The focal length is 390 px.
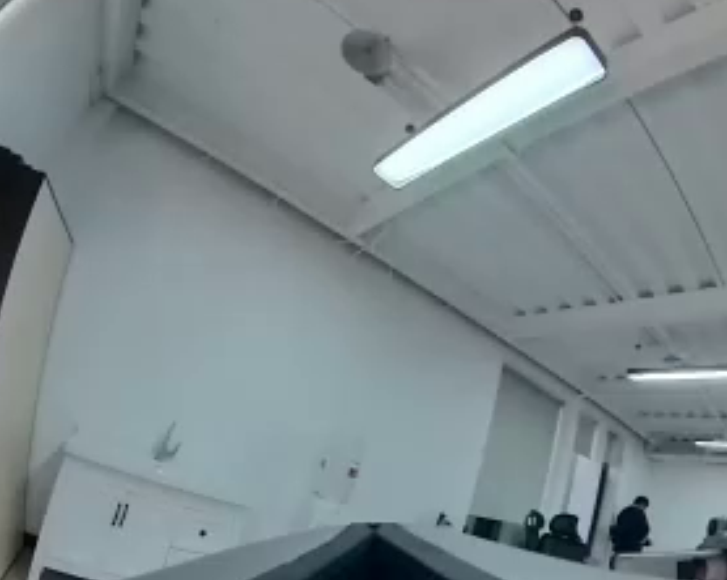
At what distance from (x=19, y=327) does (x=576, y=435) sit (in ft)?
18.683

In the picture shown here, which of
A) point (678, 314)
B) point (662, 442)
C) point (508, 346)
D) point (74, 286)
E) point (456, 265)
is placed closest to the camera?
point (74, 286)

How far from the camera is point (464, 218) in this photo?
2791 millimetres

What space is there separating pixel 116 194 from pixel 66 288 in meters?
0.685

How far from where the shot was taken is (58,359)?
1.992 m

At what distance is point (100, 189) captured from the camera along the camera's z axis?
2.308 meters

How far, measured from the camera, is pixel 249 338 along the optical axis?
266.4 cm

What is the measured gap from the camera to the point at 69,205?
2.185 meters

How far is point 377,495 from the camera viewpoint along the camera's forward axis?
2.928 meters

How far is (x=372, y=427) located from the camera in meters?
3.038

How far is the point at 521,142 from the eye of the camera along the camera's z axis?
1.784 metres

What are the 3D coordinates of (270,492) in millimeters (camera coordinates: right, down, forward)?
(-656, 1395, 2491)

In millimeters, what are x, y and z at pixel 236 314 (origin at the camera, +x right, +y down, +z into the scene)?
(-870, 161, 2651)

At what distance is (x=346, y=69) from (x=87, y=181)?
175.4 cm

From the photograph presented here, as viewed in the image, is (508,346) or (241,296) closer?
(241,296)

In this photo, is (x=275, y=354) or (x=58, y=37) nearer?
(x=58, y=37)

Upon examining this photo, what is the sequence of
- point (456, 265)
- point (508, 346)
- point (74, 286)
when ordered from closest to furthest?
point (74, 286) → point (456, 265) → point (508, 346)

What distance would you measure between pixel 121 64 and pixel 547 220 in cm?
292.1

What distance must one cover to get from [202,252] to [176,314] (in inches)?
18.32

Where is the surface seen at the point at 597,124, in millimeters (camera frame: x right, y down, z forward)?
(1137, -845, 1738)

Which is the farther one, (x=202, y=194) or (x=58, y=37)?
(x=202, y=194)

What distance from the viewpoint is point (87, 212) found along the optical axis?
2.242m

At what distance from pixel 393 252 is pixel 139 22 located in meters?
2.391
